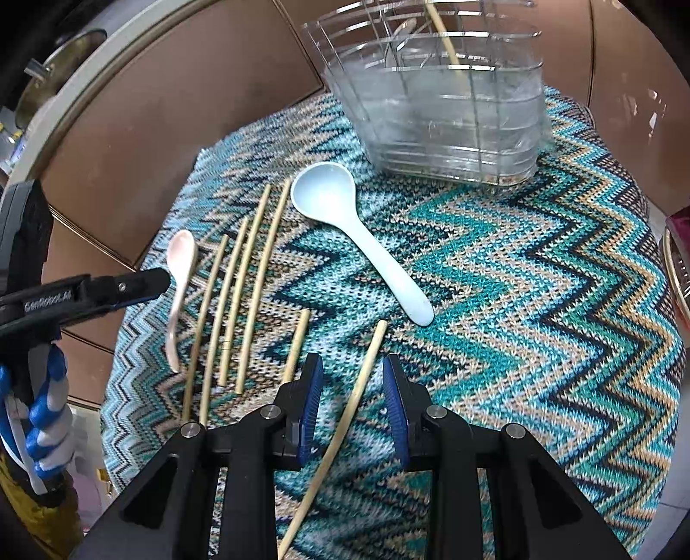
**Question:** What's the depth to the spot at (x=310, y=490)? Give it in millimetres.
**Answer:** 118

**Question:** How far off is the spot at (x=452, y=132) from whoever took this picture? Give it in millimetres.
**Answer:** 130

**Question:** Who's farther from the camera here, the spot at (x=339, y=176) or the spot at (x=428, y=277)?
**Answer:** spot at (x=339, y=176)

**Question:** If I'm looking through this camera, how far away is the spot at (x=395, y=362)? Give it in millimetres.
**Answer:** 108

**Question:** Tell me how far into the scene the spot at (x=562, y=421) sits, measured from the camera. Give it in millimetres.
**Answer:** 91

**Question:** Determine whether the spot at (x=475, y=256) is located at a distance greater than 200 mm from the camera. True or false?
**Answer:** false

